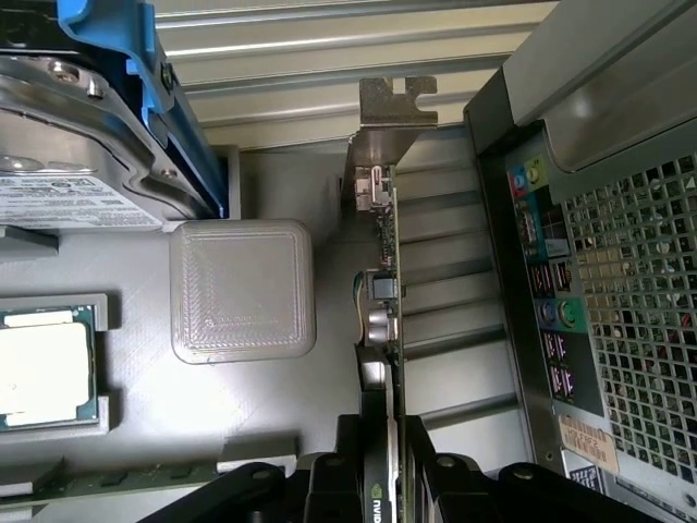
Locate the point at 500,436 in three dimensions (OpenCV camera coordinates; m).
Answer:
(0.086, 0.096, 0.241)

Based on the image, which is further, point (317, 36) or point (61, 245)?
point (317, 36)

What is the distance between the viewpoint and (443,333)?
243 mm

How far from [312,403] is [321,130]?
15.0cm

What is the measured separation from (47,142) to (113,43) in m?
0.038

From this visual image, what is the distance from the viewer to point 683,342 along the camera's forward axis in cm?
14.6

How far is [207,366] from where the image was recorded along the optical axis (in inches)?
8.56

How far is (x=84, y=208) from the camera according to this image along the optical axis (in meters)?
0.162

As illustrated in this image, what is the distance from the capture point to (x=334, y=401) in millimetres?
226

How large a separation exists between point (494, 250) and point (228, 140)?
0.520 ft

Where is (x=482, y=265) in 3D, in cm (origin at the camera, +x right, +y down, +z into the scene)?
(7.9, -0.1, 24.9)

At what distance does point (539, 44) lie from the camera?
174mm

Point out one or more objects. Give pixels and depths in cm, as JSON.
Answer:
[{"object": "gpu", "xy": [383, 316], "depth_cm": 14.4}]

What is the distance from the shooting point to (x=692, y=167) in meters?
0.133

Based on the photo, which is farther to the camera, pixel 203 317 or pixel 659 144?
pixel 659 144

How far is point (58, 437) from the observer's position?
0.649ft

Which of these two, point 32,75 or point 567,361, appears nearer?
point 32,75

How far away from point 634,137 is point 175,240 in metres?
0.156
